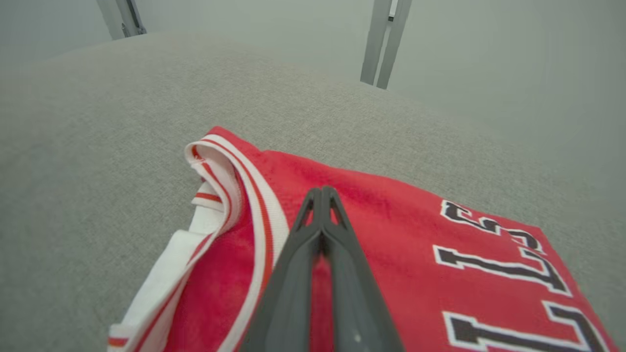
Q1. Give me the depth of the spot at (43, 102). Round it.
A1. 10in

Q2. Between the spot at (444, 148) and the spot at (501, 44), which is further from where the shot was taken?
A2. the spot at (501, 44)

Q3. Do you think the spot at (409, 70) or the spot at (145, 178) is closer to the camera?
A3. the spot at (145, 178)

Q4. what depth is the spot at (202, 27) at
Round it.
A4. 34in

